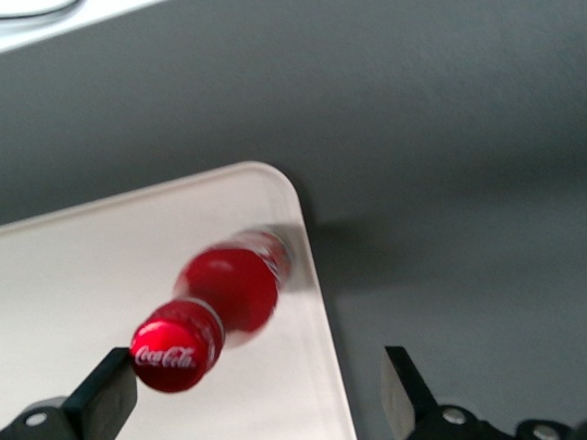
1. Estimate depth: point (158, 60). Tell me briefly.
Estimated at 31.1 centimeters.
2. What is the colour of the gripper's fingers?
The gripper's fingers are mainly black.
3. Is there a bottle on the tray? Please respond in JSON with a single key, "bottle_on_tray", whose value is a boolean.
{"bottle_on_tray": true}
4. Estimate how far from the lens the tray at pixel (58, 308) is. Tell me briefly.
The depth is 33.0 centimeters.
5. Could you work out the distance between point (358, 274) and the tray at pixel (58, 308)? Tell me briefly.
Looks like 23.9 centimeters.
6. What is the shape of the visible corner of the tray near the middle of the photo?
Rounded
